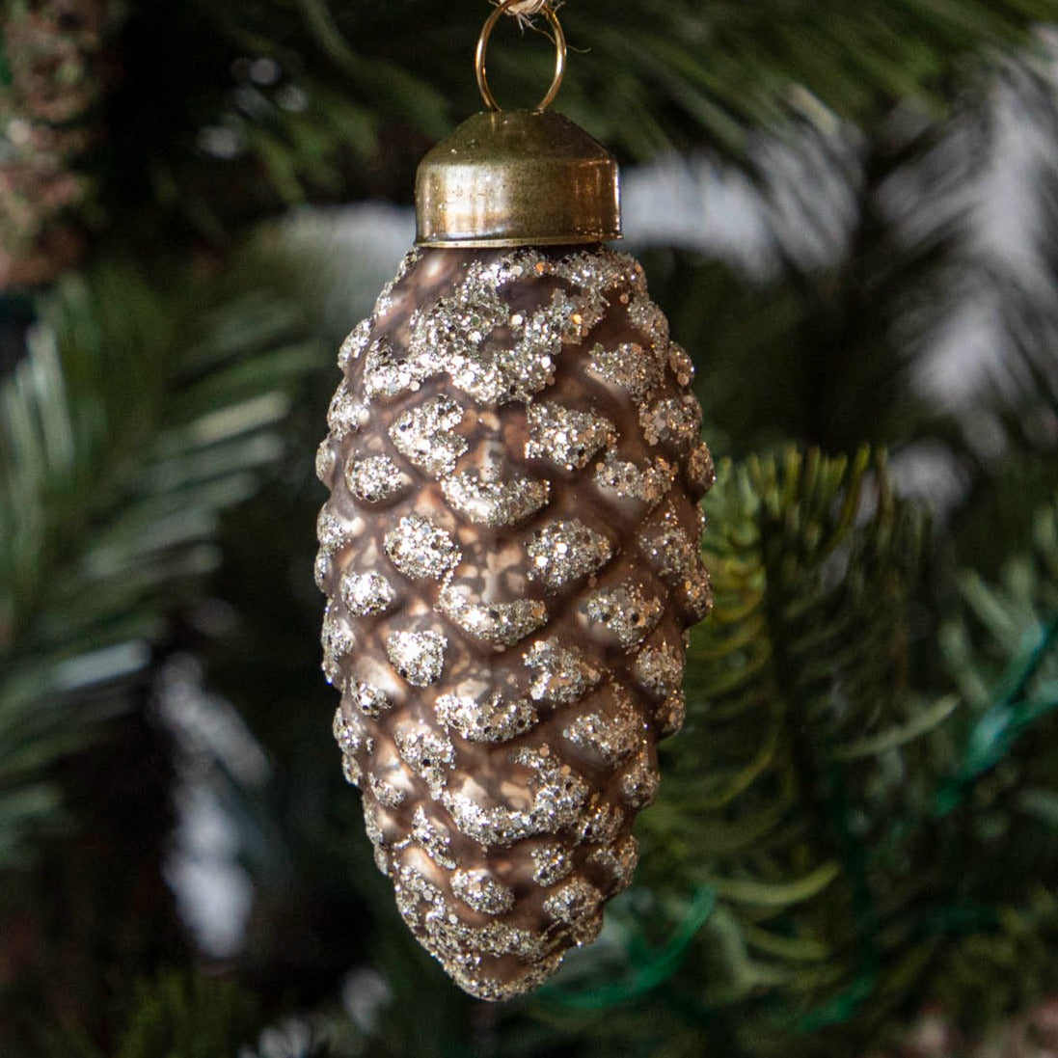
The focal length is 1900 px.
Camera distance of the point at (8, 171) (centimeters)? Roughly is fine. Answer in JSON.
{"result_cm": 28}
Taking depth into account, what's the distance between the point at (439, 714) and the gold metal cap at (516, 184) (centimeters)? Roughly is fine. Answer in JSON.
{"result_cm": 6}
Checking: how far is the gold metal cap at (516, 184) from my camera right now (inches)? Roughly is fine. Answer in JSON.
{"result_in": 8}
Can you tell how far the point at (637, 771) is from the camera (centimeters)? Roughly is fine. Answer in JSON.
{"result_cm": 21}
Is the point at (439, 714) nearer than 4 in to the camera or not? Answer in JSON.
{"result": false}
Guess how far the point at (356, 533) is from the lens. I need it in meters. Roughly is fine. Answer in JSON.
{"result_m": 0.21}
